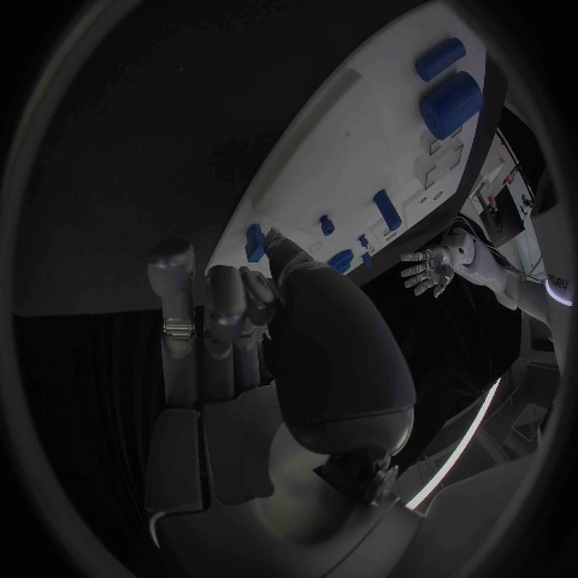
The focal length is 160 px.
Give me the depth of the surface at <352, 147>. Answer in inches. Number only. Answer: 3.8
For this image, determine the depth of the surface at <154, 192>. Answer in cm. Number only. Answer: 9.0
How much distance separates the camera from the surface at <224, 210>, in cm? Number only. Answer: 13.4
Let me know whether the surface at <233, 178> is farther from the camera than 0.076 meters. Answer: Yes
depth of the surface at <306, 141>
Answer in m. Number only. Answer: 0.086
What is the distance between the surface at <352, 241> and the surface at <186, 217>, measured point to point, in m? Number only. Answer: 0.262
